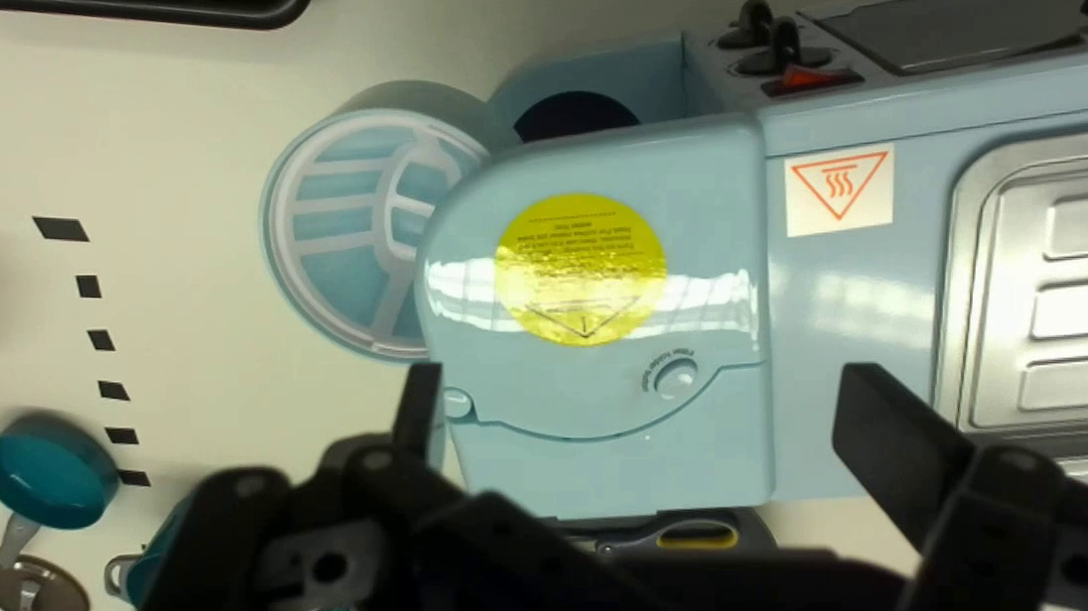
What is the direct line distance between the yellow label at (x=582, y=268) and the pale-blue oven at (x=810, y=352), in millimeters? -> The Euclidean distance from the yellow label at (x=582, y=268) to the pale-blue oven at (x=810, y=352) measures 99 millimeters.
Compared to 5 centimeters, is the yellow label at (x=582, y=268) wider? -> yes
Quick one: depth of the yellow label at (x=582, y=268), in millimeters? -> The camera is separated from the yellow label at (x=582, y=268) by 277 millimeters.
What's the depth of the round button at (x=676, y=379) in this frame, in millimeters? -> Measured from the camera, the round button at (x=676, y=379) is 292 millimeters away.
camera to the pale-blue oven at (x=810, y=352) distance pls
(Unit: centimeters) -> The camera is separated from the pale-blue oven at (x=810, y=352) by 29.0 centimeters.
